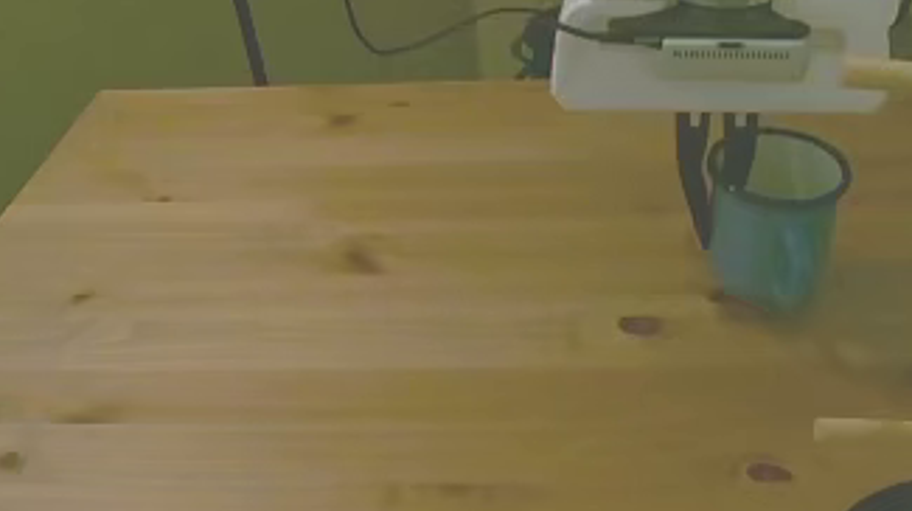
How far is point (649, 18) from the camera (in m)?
0.64
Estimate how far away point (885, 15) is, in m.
0.63
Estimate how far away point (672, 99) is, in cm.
65.5
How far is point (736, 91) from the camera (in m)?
0.65
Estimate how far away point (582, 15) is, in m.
0.63
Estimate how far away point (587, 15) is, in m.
0.63
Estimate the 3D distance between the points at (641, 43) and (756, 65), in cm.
6.9
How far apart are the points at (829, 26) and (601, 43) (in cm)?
13.1
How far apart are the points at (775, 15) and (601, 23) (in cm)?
10.0
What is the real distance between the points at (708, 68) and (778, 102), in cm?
4.7
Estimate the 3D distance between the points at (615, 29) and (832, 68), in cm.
12.8
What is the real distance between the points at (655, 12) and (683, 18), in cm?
1.8
